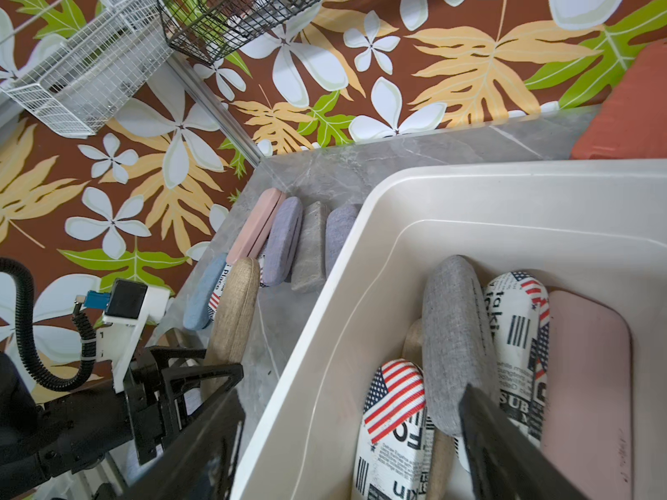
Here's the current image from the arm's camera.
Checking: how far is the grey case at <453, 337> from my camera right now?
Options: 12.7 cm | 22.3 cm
22.3 cm
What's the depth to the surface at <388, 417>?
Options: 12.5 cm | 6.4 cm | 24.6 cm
24.6 cm
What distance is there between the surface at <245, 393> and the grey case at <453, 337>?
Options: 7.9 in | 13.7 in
13.7 in
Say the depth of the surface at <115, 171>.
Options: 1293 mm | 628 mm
628 mm
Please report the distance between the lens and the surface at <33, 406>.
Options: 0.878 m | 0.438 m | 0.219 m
0.219 m
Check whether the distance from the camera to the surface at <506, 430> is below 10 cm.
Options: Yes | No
Yes
